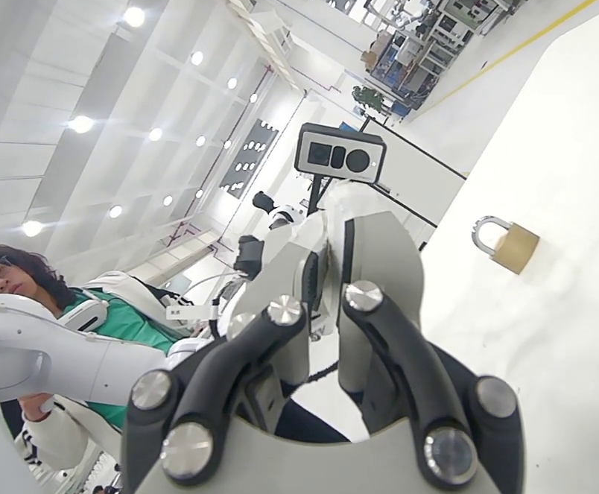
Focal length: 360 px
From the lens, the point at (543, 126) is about 44.6 centimeters away.
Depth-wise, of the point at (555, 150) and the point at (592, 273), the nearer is the point at (592, 273).
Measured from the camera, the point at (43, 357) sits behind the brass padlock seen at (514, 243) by 19.1 centimeters.
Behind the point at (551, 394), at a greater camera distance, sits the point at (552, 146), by 15.6 centimeters.
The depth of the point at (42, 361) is 53.5 centimeters.
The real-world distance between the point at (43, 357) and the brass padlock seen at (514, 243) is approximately 64.6 centimeters.
